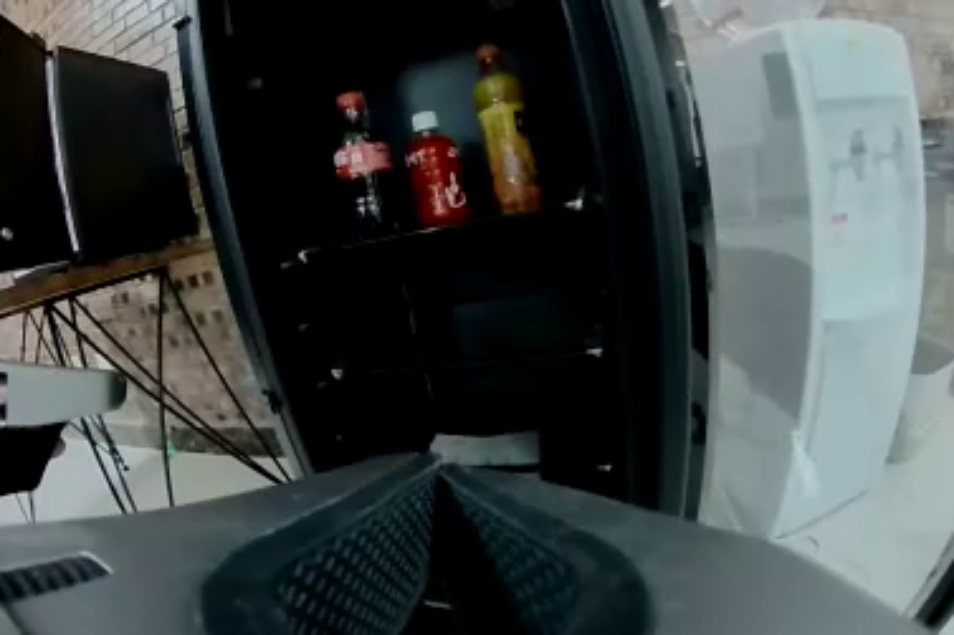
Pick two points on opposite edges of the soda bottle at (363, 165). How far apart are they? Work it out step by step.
Physical size ≈ 15.4 cm
Edges: (363, 97), (363, 236)
Size in the image = 236 - 97 = 139 px
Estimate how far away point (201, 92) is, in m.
0.308
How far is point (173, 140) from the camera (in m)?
0.849
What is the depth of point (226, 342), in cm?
110.1
